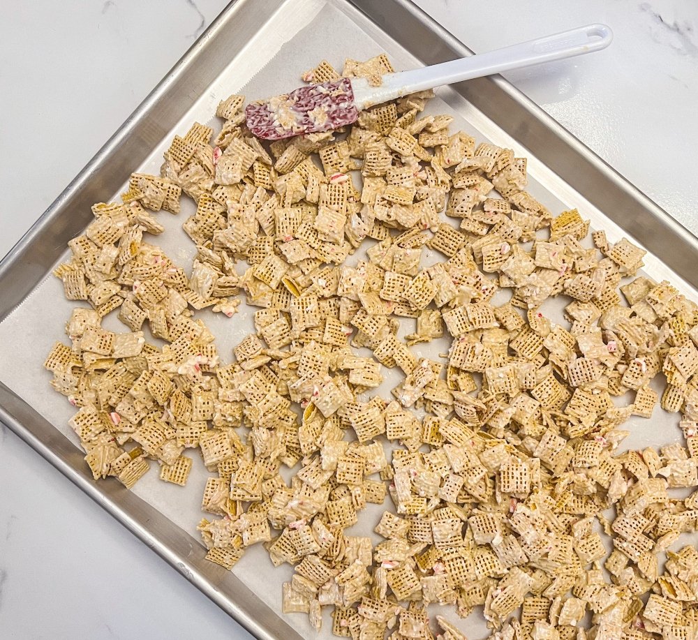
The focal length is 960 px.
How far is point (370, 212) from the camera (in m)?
0.621
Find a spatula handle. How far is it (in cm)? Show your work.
Location: (483, 63)
Endpoints: (355, 95), (611, 32)
Size in the image = √((611 - 355)² + (95 - 32)²) = 264 px
Real size ≈ 16.8 cm
Distance from the camera = focal length · real size / size in the image = 960 · 16.8 / 264 = 61.1 cm
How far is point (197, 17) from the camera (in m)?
0.657
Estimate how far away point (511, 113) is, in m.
0.638
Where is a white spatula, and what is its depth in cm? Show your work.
Location: (404, 82)
Endpoints: (248, 124), (611, 32)
Size in the image = √((611 - 248)² + (124 - 32)²) = 374 px
Real size ≈ 23.8 cm
Distance from the camera = focal length · real size / size in the image = 960 · 23.8 / 374 = 61.1 cm
